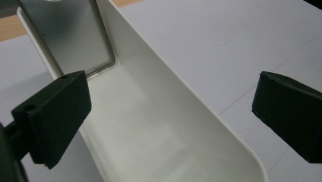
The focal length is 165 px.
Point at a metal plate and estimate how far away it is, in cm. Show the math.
Pixel: (71, 34)
Endpoints: (42, 41), (102, 22)
Apparent size = √((102 - 42)² + (41 - 22)²) = 63 px
True size ≈ 7.8 cm
Distance from the camera = focal length · true size / apparent size = 165 · 7.8 / 63 = 20.4 cm
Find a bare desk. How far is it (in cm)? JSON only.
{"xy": [235, 49], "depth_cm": 32.7}
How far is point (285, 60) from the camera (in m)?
0.328
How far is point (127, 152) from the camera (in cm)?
19.9
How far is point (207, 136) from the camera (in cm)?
15.9
